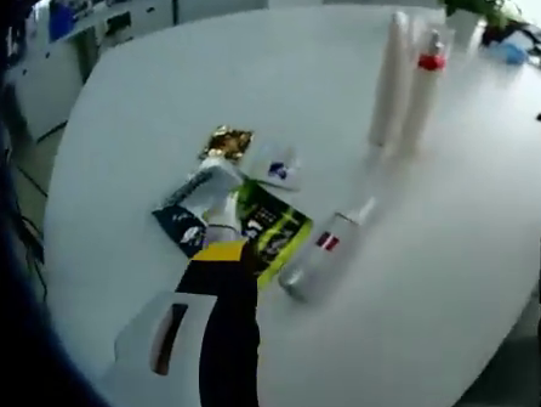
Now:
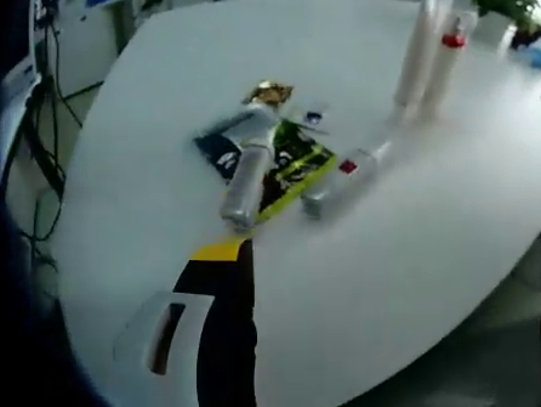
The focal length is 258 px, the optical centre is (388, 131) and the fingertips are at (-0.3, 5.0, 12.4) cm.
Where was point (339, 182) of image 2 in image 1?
[318, 260]
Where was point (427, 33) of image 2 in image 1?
[401, 57]
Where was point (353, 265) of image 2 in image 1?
[353, 348]
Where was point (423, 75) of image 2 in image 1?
[400, 109]
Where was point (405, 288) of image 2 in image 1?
[414, 362]
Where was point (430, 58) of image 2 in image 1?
[406, 88]
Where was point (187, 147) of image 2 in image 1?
[148, 222]
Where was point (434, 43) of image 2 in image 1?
[410, 68]
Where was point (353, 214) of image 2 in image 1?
[342, 288]
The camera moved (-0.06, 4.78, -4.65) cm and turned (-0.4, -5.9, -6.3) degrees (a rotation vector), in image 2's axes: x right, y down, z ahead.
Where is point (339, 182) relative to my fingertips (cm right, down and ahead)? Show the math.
Same point in image 1: (318, 260)
Lens distortion: too large to triangulate
Depth: about 22.9 cm
Right of the camera: about -4.5 cm
Down from the camera: about 4.7 cm
Offset = (right, down, depth) - fingertips = (-4.5, 4.7, 22.9) - (-0.3, 5.0, 12.4) = (-4.2, -0.3, 10.5) cm
Between the fingers? no
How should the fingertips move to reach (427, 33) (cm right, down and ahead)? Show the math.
Same point in image 1: (401, 57)
Lens distortion: too large to triangulate
Depth: about 28.5 cm
Right of the camera: about 4.5 cm
Down from the camera: about -11.5 cm
Offset = (right, down, depth) - fingertips = (4.5, -11.5, 28.5) - (-0.3, 5.0, 12.4) = (4.8, -16.5, 16.1) cm
Between the fingers? no
